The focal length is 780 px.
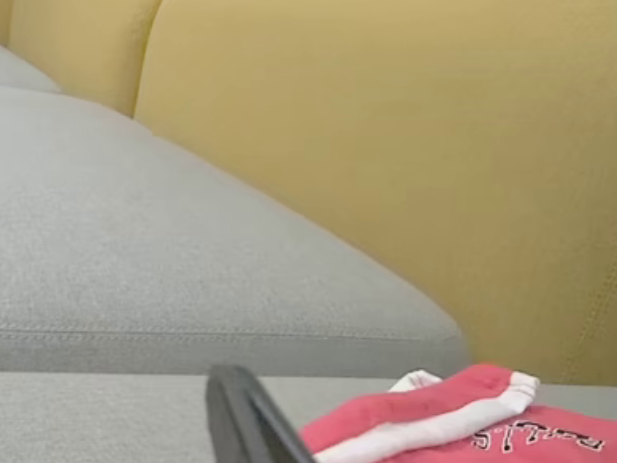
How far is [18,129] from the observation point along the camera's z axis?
1.010 m

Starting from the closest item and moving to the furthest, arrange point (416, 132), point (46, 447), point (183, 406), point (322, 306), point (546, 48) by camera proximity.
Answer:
point (46, 447) → point (183, 406) → point (322, 306) → point (546, 48) → point (416, 132)

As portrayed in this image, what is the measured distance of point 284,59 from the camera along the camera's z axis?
47.08 inches

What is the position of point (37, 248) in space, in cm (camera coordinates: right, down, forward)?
(-21.6, 1.0, 61.4)

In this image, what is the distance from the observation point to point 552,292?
793mm

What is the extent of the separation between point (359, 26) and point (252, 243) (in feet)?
1.352

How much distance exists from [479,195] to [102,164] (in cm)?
40.9

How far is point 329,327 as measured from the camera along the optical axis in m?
0.683

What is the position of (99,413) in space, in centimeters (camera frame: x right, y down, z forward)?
(-9.7, 8.7, 36.0)

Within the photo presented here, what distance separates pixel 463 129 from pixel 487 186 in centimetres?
7.5

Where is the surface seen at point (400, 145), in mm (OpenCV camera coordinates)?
(95, -94, 966)

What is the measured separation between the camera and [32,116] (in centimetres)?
113.1

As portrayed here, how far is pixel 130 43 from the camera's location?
1.666 metres

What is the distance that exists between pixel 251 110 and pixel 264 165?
107 mm

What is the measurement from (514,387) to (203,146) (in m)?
0.959

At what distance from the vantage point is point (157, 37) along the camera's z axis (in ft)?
5.186

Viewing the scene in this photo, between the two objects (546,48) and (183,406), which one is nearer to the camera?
(183,406)

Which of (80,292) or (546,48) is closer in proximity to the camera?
(80,292)

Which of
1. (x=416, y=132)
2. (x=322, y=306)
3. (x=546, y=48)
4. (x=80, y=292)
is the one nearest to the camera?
(x=80, y=292)

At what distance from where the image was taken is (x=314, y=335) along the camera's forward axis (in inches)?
26.38

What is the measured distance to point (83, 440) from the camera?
329 mm

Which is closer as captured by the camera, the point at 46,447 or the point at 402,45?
the point at 46,447

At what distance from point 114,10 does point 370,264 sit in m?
1.124
